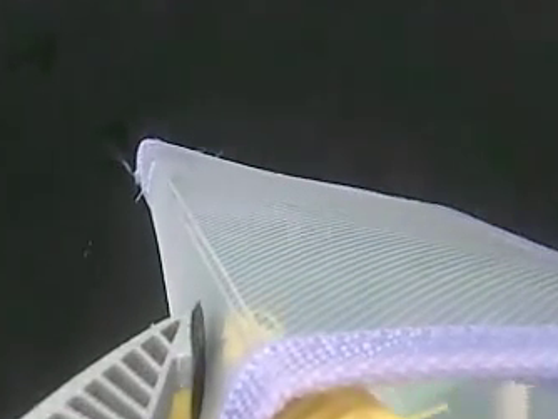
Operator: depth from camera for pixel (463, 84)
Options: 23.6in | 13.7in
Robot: 13.7in
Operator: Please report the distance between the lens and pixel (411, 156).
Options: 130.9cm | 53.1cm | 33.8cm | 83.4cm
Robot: 33.8cm
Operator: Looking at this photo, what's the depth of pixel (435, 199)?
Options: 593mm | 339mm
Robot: 339mm
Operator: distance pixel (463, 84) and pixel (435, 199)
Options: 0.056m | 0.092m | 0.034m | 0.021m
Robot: 0.056m
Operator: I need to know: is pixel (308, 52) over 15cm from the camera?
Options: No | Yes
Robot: Yes
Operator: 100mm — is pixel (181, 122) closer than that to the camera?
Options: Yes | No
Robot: No
